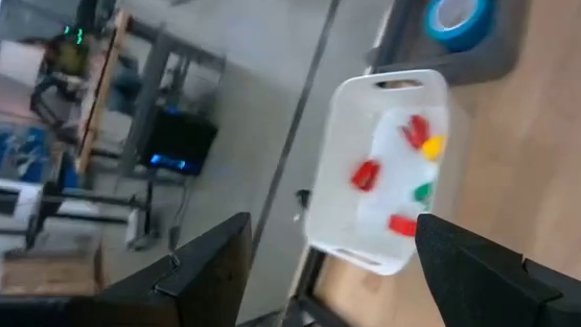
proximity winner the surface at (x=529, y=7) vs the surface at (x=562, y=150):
the surface at (x=562, y=150)
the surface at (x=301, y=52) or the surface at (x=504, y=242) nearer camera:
the surface at (x=504, y=242)
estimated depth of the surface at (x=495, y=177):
325 millimeters
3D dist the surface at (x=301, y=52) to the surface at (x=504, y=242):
2090 millimeters
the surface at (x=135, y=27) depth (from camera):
2965 millimeters
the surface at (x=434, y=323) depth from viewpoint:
339 millimeters
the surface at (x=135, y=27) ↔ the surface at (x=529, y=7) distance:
3216 millimeters
